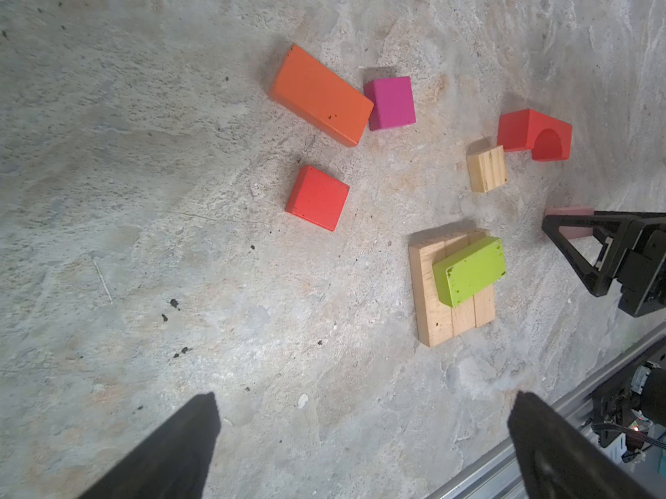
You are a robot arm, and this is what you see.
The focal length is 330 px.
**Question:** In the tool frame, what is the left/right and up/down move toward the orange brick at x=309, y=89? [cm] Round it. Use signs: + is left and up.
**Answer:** 3, 6

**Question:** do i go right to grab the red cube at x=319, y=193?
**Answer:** no

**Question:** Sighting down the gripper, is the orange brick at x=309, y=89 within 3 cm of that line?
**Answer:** no

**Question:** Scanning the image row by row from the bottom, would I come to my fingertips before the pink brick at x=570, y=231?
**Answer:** yes

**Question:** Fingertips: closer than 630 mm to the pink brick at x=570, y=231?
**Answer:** yes

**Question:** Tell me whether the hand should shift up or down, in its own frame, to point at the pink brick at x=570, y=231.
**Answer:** down

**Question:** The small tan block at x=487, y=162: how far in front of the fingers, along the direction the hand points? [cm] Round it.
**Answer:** 20

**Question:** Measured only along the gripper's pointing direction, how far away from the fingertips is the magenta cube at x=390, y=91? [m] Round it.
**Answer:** 0.17

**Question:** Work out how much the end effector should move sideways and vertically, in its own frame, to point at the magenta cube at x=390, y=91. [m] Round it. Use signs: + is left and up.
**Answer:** -0.02, 0.06

